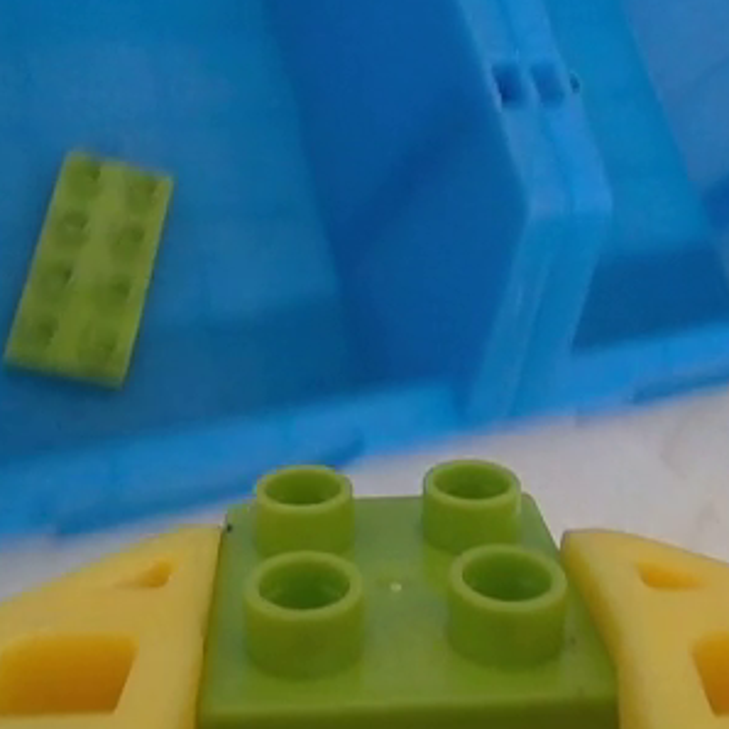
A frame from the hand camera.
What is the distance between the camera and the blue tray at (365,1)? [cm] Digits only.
26.8
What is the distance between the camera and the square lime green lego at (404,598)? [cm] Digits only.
7.8
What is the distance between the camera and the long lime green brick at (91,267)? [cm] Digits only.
26.5
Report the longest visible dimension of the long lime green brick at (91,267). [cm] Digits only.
6.4
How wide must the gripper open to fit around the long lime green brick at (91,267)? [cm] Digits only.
3.3
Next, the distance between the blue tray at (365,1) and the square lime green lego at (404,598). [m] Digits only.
0.211
